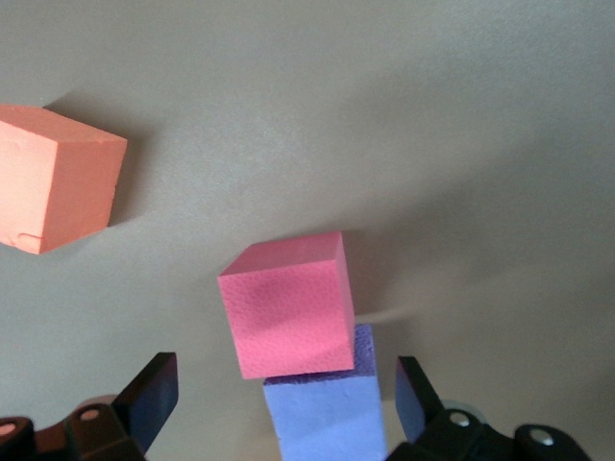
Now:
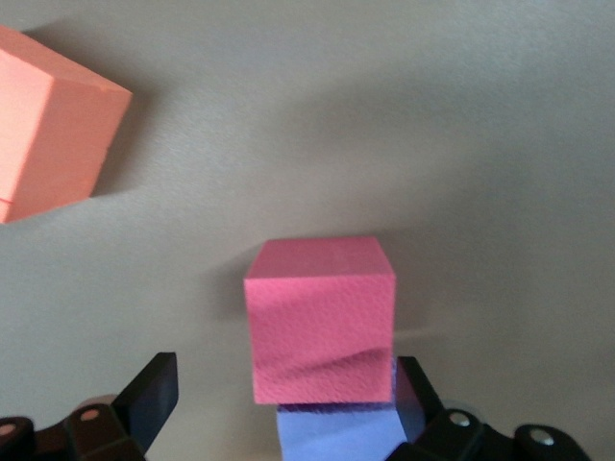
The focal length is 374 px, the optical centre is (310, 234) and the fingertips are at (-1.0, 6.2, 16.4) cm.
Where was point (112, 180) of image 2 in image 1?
[123, 210]
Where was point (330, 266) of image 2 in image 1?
[288, 259]
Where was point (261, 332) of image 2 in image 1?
[236, 319]
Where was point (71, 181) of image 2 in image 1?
[89, 216]
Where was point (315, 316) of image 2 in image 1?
[277, 301]
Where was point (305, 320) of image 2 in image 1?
[269, 305]
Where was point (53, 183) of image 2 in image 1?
[73, 220]
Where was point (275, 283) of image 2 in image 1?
[240, 277]
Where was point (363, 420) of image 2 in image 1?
[334, 387]
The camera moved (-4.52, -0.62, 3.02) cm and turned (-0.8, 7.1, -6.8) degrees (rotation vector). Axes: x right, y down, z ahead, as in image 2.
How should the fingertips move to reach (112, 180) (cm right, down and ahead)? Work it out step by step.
Match in image 1: (123, 210)
Lens distortion: small
With the camera's turn undone = (123, 210) rotated by (0.8, -7.1, 6.8) degrees = (66, 176)
Disparity in x = 66 - 112 = -46 px
Pixels from centre = 66 - 310 = -244 px
Depth = (focal length · move right - pixels from centre · move ahead) / disparity = (374 · (-4.52) - (-244) · 3.02) / (-46) = (-1690.48 - (-736.88)) / (-46) = -953.6 / (-46) = 20.7 cm
Right of the camera ≈ -11.1 cm
Down from the camera ≈ -3.1 cm
Offset = (right, down, depth) - fingertips = (-11.1, -3.1, 20.7) - (-1.0, 6.2, 16.4) = (-10.1, -9.3, 4.3) cm
Between the fingers? no
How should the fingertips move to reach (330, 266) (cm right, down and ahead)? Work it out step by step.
Match in image 1: (288, 259)
Lens distortion: small
With the camera's turn undone = (288, 259) rotated by (0.8, -7.1, 6.8) degrees = (238, 249)
Disparity in x = 238 - 330 = -92 px
Pixels from centre = 238 - 310 = -72 px
Depth = (focal length · move right - pixels from centre · move ahead) / disparity = (374 · (-4.52) - (-72) · 3.02) / (-92) = (-1690.48 - (-217.44)) / (-92) = -1473.04 / (-92) = 16.0 cm
Right of the camera = (x - centre x) · depth / focal length = (330 - 310) · 16.0 / 374 = 0.9 cm
Down from the camera = (y - centre y) · depth / focal length = (266 - 234) · 16.0 / 374 = 1.4 cm
Offset = (right, down, depth) - fingertips = (0.9, 1.4, 16.0) - (-1.0, 6.2, 16.4) = (1.9, -4.8, -0.4) cm
Between the fingers? no
